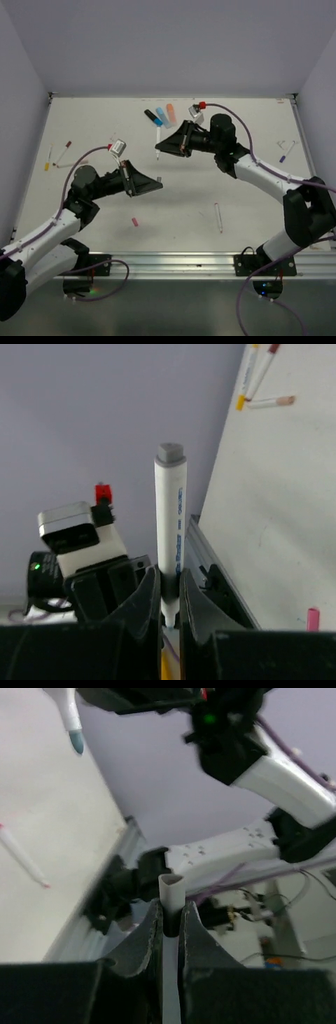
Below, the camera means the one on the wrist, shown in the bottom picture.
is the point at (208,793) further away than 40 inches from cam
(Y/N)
N
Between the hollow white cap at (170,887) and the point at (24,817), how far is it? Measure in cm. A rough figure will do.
36 centimeters
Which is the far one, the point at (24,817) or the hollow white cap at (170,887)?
the point at (24,817)
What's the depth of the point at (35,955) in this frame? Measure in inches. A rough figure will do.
14 inches
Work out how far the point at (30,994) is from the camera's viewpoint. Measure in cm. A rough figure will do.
3 centimeters
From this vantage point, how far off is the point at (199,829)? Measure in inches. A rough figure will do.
32 inches
